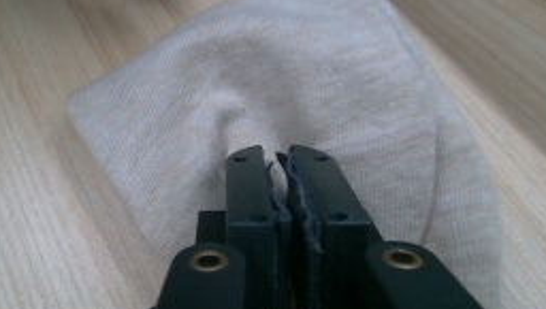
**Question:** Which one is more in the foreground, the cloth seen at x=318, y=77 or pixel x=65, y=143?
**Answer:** The cloth seen at x=318, y=77.

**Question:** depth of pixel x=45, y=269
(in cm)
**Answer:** 11.3 centimeters.

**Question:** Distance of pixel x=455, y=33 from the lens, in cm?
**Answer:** 15.3 centimeters.

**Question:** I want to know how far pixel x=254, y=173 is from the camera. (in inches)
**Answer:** 3.3 inches.

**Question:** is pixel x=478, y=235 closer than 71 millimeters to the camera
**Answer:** No.

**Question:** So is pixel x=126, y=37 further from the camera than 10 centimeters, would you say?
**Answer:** Yes.

